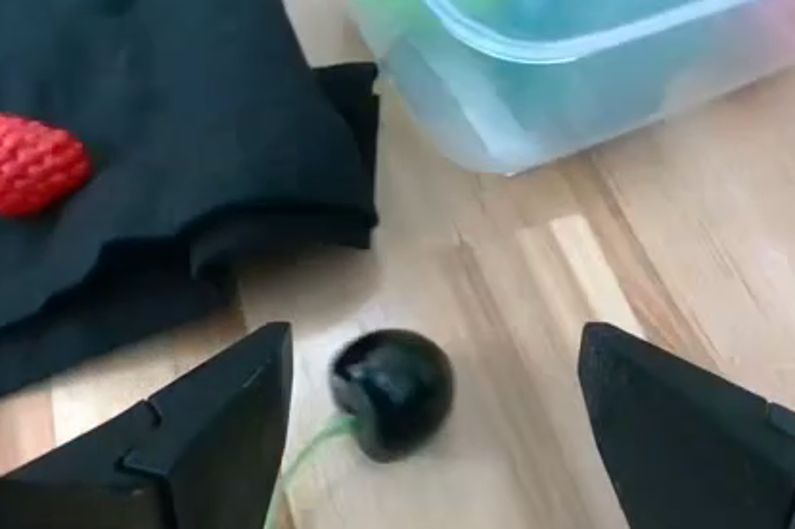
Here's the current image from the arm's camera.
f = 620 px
**With a horizontal ruler's zero at the left edge of the photo, which has the larger reading, the dark glossy berry near (391,372) or the red berry near (20,163)?**
the dark glossy berry

**To widen the gap between the red berry near (20,163) and the dark glossy berry near (391,372) by nudging only the dark glossy berry near (391,372), which side of the dark glossy berry near (391,372) do you touch, right or left, in the camera's view?**
left

**After rotating the image 180 degrees, would the red berry near (20,163) be shown higher than the dark glossy berry near (391,372)?**
no

